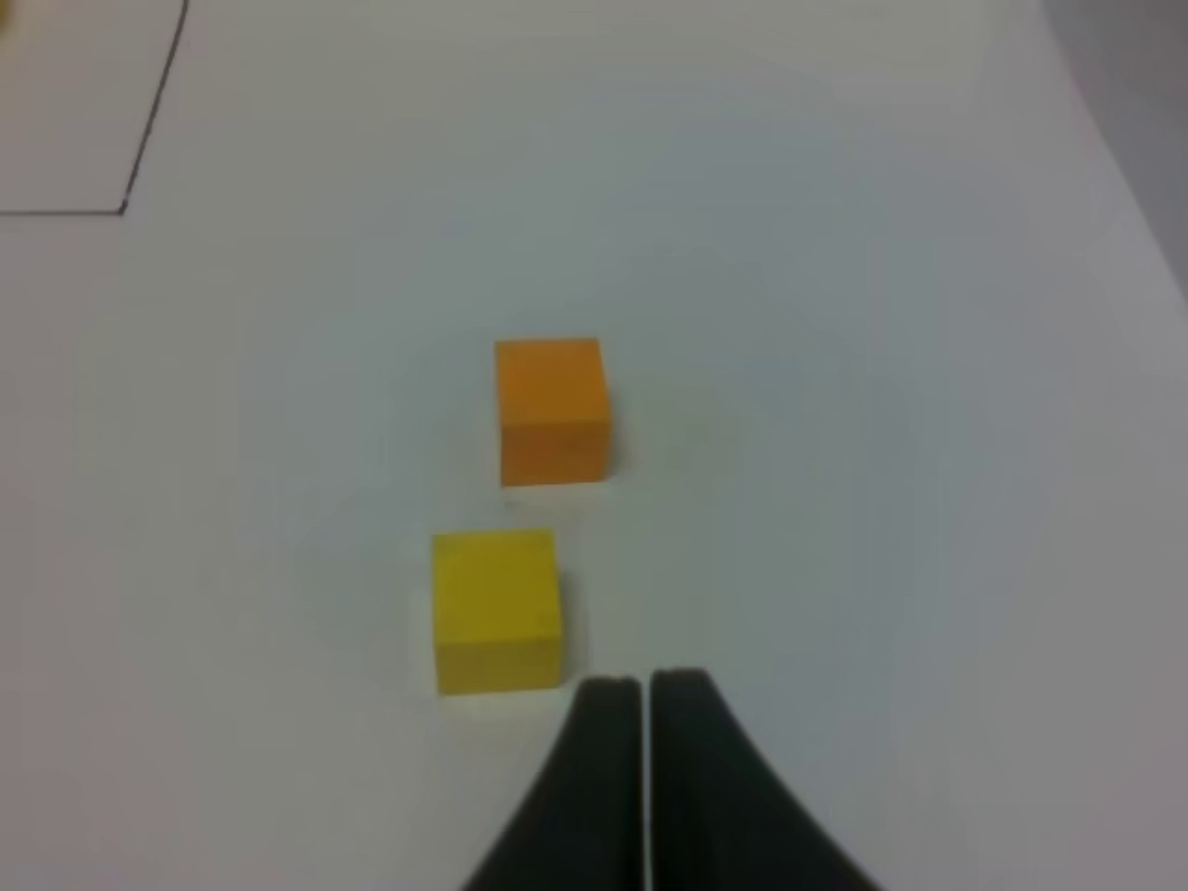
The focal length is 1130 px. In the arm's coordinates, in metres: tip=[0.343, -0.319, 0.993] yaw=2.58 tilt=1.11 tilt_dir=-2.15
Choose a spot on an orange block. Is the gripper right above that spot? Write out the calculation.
Orange block: pixel (554, 400)
Going straight down, the gripper lands: below the image
Gap right in the image ≈ -0.003 m
Gap up in the image ≈ 0.228 m
Image right, in the arm's axes = (cos(yaw), sin(yaw)) = (cos(2.58), sin(2.58)) = (-0.846, 0.533)
Image up, in the arm's axes = (-sin(yaw), cos(yaw)) = (-0.533, -0.846)
Move = gap right · image right + gap up · image up = -0.003 · (-0.846, 0.533) + 0.228 · (-0.533, -0.846) = (-0.119, -0.194) m
Target = tip + move = (0.343, -0.319) + (-0.119, -0.194) = (0.224, -0.513) m
Distance to move = √((-0.119)² + (-0.194)²) = 0.228 m
Lined up (within 0.02 m)? 0.228 ≥ 0.02, so no
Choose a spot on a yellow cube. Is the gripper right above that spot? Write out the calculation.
Yellow cube: pixel (496, 598)
Going straight down, the gripper lands: below the image
Gap right in the image ≈ -0.020 m
Gap up in the image ≈ 0.143 m
Image right, in the arm's axes = (cos(yaw), sin(yaw)) = (cos(2.58), sin(2.58)) = (-0.846, 0.533)
Image up, in the arm's axes = (-sin(yaw), cos(yaw)) = (-0.533, -0.846)
Move = gap right · image right + gap up · image up = -0.020 · (-0.846, 0.533) + 0.143 · (-0.533, -0.846) = (-0.059, -0.132) m
Target = tip + move = (0.343, -0.319) + (-0.059, -0.132) = (0.284, -0.451) m
Distance to move = √((-0.059)² + (-0.132)²) = 0.145 m
Lined up (within 0.02 m)? 0.145 ≥ 0.02, so no
